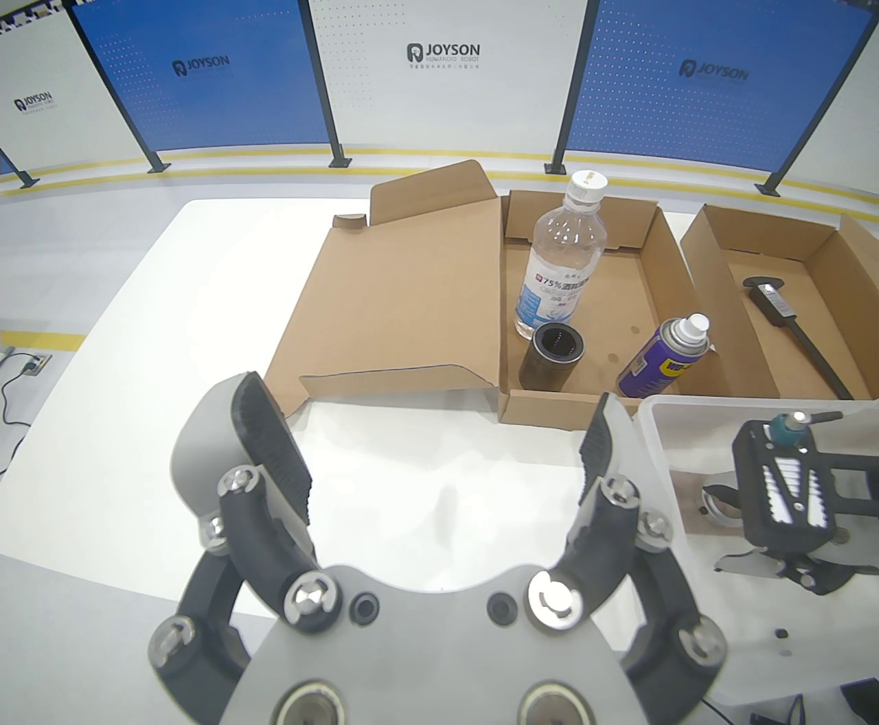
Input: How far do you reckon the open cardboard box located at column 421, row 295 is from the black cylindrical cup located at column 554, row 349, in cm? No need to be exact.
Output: 16
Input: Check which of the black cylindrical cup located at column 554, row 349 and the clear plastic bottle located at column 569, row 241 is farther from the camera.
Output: black cylindrical cup
